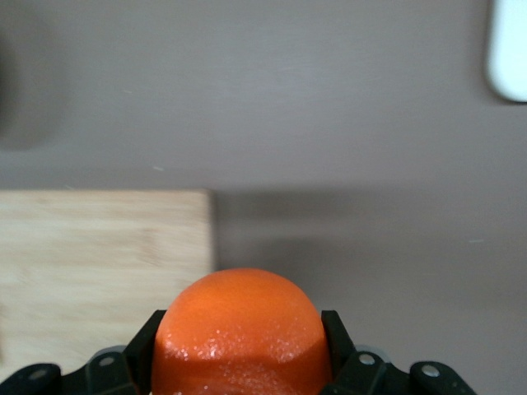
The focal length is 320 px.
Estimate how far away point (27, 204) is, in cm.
29.1
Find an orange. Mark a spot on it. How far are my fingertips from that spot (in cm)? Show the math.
Where the fingertips would meet: pixel (246, 321), depth ~ 16.4 cm
Orange: pixel (242, 332), depth ~ 11.7 cm
Forward = object depth - fingertip depth = 11.7 - 16.4 = -4.7 cm
Right of the fingertips ~ 0.2 cm
Down from the fingertips ~ -1.4 cm
Total distance = sqrt(forward**2 + right**2 + down**2) = sqrt((-4.7)**2 + 0.2**2 + (-1.4)**2) = 4.9 cm
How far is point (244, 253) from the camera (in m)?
0.310
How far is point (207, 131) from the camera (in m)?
0.289
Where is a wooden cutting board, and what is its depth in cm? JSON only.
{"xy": [94, 259], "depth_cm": 29.9}
